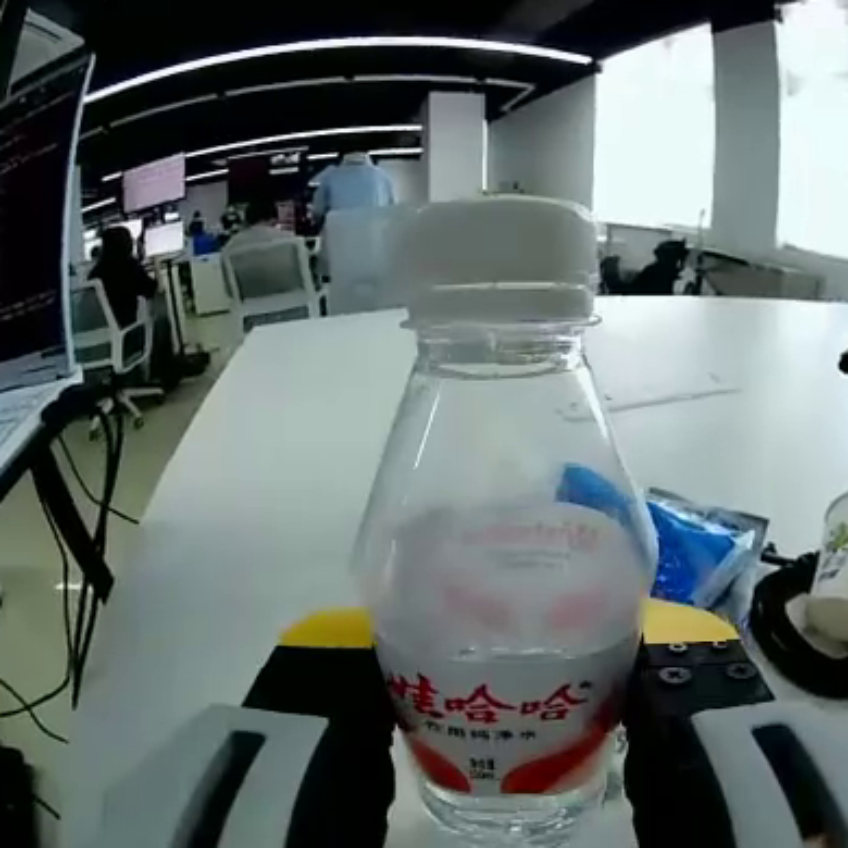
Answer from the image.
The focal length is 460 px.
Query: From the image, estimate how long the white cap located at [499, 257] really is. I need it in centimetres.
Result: About 3.0 centimetres, I think.
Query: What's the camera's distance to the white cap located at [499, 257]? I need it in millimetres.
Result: 60 millimetres from the camera.
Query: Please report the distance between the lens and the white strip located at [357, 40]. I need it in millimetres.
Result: The depth is 2824 millimetres.
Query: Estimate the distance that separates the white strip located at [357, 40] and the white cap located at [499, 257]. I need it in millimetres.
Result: Just about 4305 millimetres.
